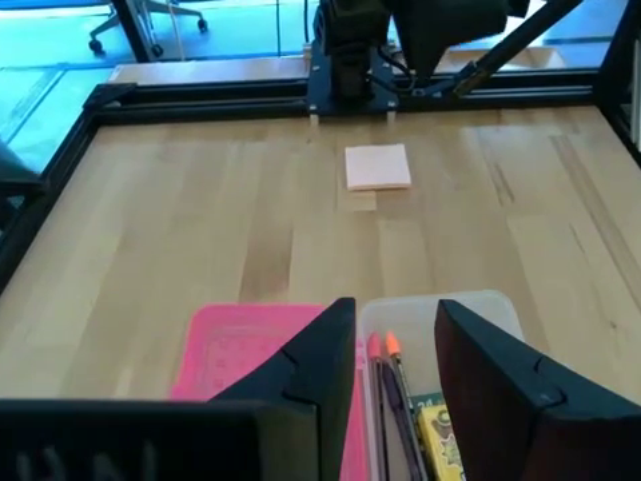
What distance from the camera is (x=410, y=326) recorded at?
15.12 inches

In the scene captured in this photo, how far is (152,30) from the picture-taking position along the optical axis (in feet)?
8.158

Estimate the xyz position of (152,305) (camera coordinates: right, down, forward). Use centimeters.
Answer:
(-16.2, 6.3, 43.5)

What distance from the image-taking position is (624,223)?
447mm

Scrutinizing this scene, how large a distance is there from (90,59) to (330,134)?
289.5 centimetres

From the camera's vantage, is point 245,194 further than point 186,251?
Yes

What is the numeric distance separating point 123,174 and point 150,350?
0.888 feet

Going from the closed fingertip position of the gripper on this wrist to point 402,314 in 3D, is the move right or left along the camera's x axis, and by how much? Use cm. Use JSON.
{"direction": "right", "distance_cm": 5.3}

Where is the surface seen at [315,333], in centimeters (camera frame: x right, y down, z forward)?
(-0.1, 1.8, 8.3)

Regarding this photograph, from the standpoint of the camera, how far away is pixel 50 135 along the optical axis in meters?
2.304

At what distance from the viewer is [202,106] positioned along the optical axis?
650mm

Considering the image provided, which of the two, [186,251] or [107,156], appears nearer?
[186,251]

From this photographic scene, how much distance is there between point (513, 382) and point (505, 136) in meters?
0.569

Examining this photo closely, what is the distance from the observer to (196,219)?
0.508m

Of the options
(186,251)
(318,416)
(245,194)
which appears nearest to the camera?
(318,416)

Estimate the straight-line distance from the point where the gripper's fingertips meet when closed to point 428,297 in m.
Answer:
0.277

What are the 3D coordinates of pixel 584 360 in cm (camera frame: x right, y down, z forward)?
(22.8, 10.3, 35.2)

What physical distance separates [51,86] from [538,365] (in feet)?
10.386

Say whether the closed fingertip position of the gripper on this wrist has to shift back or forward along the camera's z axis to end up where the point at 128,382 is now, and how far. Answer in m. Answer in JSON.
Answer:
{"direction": "forward", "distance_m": 0.275}

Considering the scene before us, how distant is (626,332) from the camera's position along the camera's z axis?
36.4 cm

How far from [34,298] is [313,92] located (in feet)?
1.370

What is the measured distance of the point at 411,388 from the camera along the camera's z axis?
0.350 m

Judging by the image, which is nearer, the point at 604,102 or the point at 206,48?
the point at 604,102

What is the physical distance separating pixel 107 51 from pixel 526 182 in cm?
312.0

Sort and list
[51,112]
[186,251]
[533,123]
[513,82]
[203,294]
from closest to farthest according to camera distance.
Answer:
1. [203,294]
2. [186,251]
3. [533,123]
4. [513,82]
5. [51,112]

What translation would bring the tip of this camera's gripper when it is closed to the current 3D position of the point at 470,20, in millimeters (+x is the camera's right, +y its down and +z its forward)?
(94, -187, 210)

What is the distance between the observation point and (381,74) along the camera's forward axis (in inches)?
24.74
